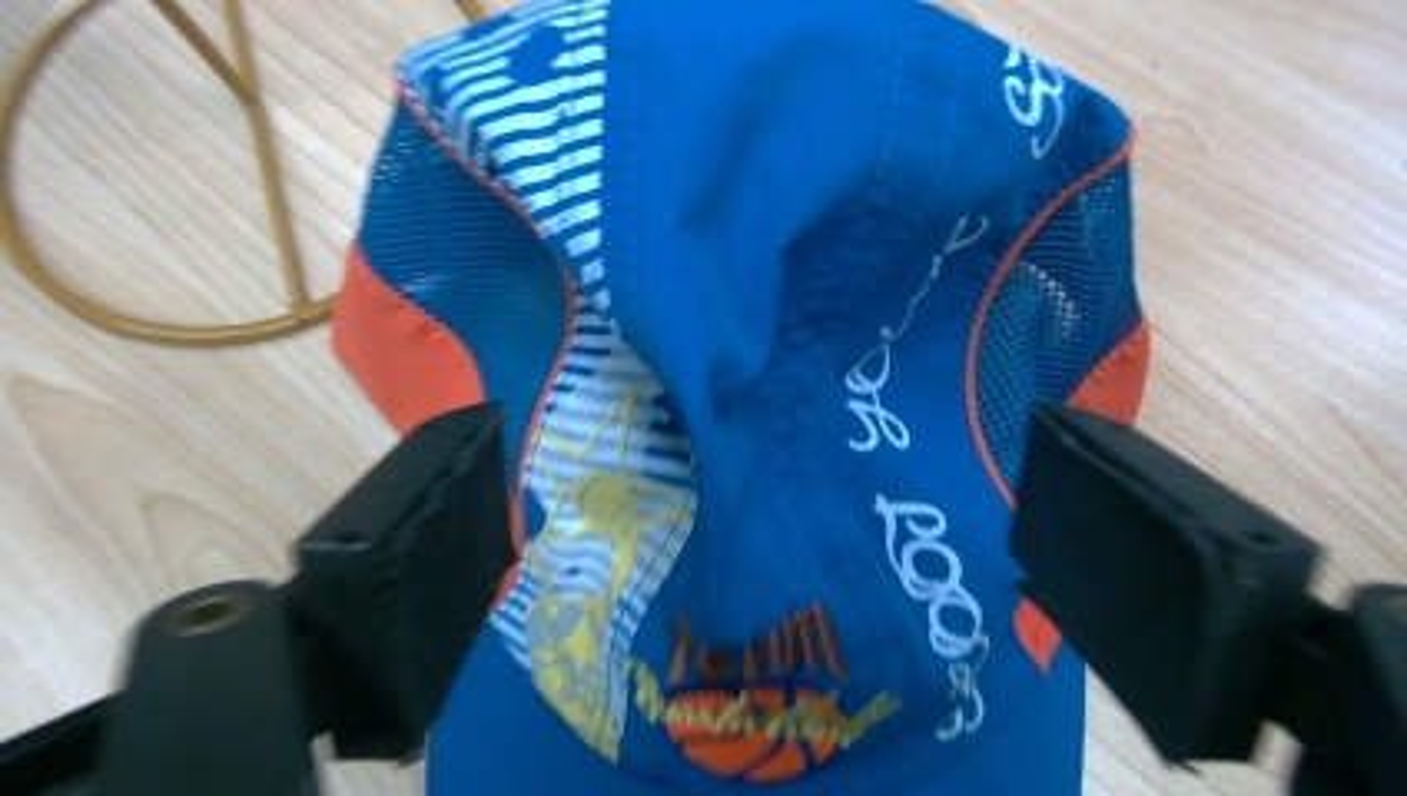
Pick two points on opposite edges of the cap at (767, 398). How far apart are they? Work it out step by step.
Real size: about 18.6 cm
Edges: (376, 398), (1136, 398)
Size in the image = 1136 - 376 = 760 px
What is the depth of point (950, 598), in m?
0.119
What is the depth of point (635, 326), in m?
0.095
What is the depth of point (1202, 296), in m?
0.213
